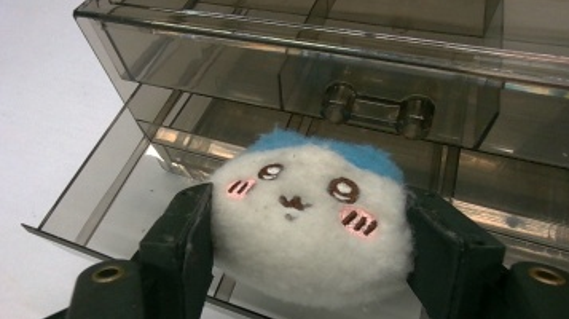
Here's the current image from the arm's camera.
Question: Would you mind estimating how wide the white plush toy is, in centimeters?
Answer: 4.9

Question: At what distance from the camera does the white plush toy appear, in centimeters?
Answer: 8.4

